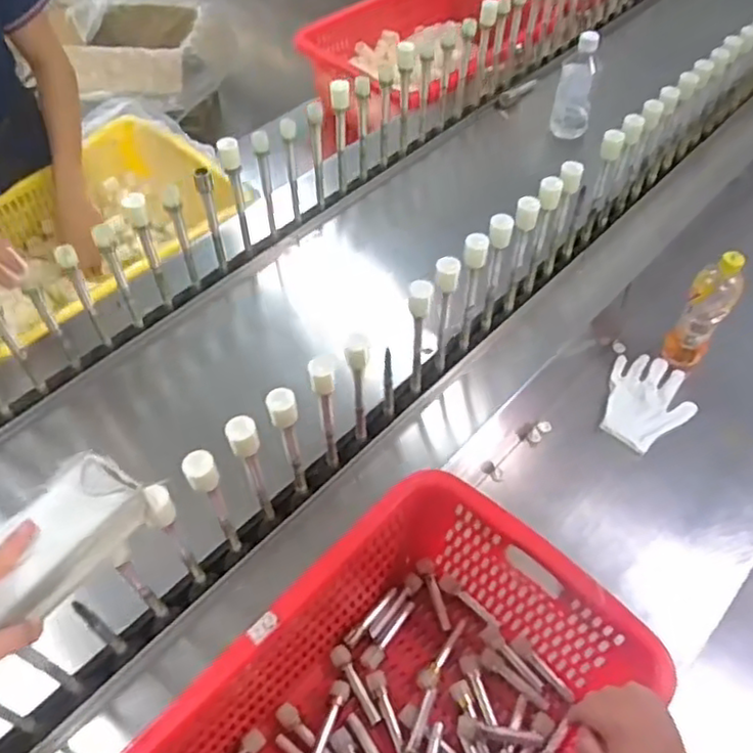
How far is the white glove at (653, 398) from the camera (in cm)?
109.1
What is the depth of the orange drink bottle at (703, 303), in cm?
106.9
